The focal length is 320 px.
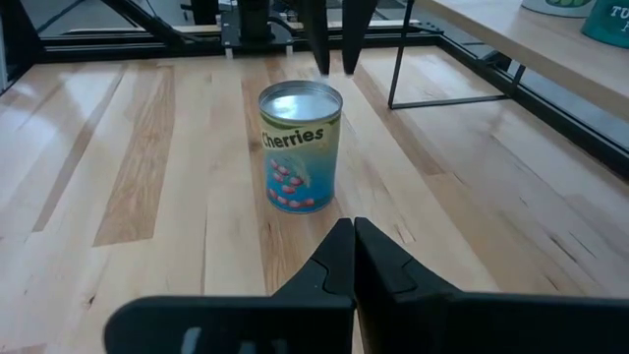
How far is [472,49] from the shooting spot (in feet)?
1.818

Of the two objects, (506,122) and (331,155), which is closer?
(331,155)

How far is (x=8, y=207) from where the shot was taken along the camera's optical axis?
0.934 feet

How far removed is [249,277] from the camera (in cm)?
24.1

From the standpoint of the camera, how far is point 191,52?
545 millimetres

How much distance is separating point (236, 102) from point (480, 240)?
1.105ft

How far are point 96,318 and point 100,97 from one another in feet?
1.102

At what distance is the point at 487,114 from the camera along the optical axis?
1.421ft

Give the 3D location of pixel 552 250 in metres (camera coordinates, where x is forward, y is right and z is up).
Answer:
(0.268, 0.194, -0.059)

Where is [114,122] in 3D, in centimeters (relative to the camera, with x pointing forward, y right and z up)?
(39.1, -25.2, 7.0)

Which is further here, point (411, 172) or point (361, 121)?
point (361, 121)

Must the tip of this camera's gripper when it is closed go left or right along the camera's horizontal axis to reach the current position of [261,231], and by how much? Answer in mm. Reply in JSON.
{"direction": "left", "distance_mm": 60}

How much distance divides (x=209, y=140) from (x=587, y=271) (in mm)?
376

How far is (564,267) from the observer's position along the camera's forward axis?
25.4 cm

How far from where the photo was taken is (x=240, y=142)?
369 mm

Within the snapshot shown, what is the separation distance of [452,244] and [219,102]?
33.7 cm

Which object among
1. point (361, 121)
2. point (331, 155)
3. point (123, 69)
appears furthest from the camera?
point (123, 69)

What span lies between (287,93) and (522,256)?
23.0cm

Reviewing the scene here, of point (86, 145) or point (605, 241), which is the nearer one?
point (605, 241)

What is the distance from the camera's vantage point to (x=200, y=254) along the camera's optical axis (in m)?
0.255

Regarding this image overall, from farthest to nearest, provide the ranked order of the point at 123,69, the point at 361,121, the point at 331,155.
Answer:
the point at 123,69, the point at 361,121, the point at 331,155

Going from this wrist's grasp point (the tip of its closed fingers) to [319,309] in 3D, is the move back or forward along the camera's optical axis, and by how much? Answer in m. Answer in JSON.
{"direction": "back", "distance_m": 0.073}

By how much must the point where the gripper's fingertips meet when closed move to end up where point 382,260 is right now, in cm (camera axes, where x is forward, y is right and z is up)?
(-3.4, 0.4, 0.0)

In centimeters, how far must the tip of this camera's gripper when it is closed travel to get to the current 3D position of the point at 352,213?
18.5

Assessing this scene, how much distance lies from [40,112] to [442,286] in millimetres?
517

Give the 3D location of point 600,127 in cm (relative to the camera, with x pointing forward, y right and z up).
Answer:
(38.4, 33.7, 6.3)

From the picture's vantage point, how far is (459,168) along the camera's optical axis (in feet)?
1.131
